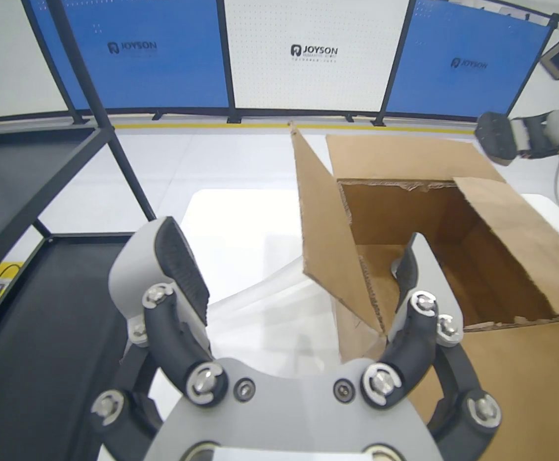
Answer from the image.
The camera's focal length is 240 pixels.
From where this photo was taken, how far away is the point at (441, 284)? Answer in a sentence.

The point at (441, 284) is at a depth of 0.09m.

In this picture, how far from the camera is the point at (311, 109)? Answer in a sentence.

The range from the camera to the point at (311, 109) is 2.22m.

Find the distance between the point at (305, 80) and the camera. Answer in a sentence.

The point at (305, 80) lies at roughly 2.04m from the camera.

